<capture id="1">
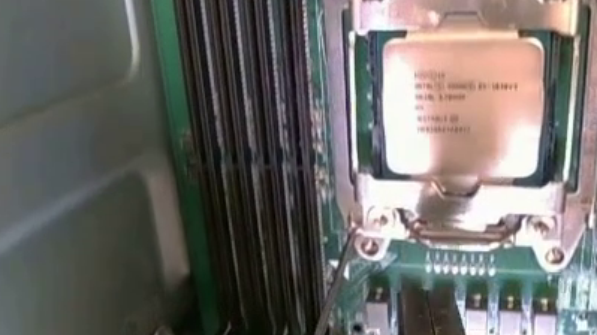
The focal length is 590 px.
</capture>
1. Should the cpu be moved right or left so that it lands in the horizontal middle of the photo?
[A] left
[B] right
[A]
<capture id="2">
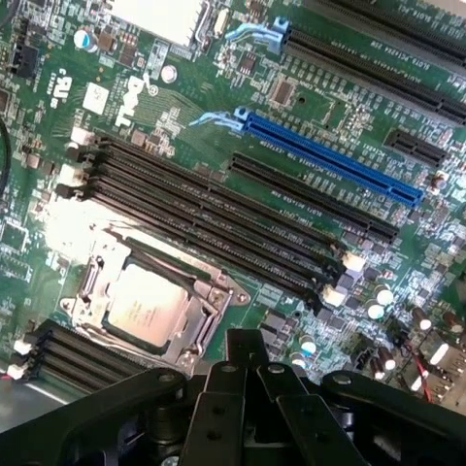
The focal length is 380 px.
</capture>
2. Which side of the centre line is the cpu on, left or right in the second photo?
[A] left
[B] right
[A]
